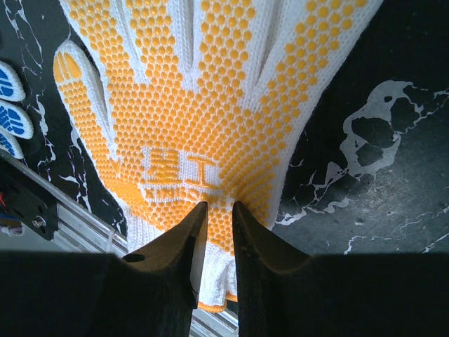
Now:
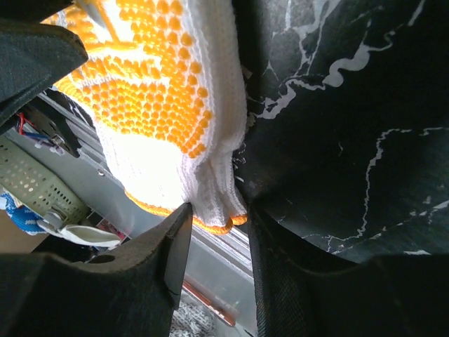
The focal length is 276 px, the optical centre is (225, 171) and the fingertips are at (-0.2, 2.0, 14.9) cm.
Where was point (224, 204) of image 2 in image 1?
[227, 288]
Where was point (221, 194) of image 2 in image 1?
[227, 283]
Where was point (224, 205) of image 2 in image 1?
[227, 289]
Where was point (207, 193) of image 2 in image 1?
[222, 279]
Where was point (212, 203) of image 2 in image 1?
[221, 287]
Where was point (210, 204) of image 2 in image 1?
[219, 287]
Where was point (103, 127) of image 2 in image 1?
[151, 227]
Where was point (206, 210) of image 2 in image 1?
[216, 291]
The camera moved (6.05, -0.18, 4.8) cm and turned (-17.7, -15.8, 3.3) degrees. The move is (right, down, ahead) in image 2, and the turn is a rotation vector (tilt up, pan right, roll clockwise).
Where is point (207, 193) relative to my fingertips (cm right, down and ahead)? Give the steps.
Same point in image 1: (222, 279)
Lens distortion: small
Corrected for the turn = (222, 279) rotated by (17.7, 15.8, -3.3) degrees = (302, 188)
Parallax in x = 302 − 207 = 95 px
Pixels from centre = 302 − 225 = 77 px
Depth = (focal length × move right − pixels from centre × move ahead) ÷ parallax = (276 × 6.05 − 77 × 4.8) ÷ 95 = (1669.8 − 369.6) ÷ 95 = 1300.2 ÷ 95 = 13.7 cm
Right of the camera = (x − centre x) × depth ÷ focal length = (207 − 225) × 13.7 ÷ 276 = -0.9 cm
Down from the camera = (y − centre y) × depth ÷ focal length = (193 − 171) × 13.7 ÷ 276 = 1.1 cm
From the fingertips = (right, down, depth) − fingertips = (-0.9, 1.1, 13.7) − (-0.2, 2.0, 14.9) = (-0.7, -0.9, -1.2) cm
Between the fingers? maybe
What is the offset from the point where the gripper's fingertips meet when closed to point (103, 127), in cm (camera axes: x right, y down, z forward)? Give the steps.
Same point in image 1: (151, 227)
Lens distortion: small
Corrected for the turn = (151, 227) rotated by (17.7, 15.8, -3.3) degrees = (231, 142)
Parallax in x = 231 − 103 = 128 px
Pixels from centre = 231 − 225 = 6 px
Depth = (focal length × move right − pixels from centre × move ahead) ÷ parallax = (276 × 6.05 − 6 × 4.8) ÷ 128 = (1669.8 − 28.8) ÷ 128 = 1641 ÷ 128 = 12.8 cm
Right of the camera = (x − centre x) × depth ÷ focal length = (103 − 225) × 12.8 ÷ 276 = -5.7 cm
Down from the camera = (y − centre y) × depth ÷ focal length = (127 − 171) × 12.8 ÷ 276 = -2.0 cm
From the fingertips = (right, down, depth) − fingertips = (-5.7, -2.0, 12.8) − (-0.2, 2.0, 14.9) = (-5.5, -4.0, -2.1) cm
Between the fingers? no
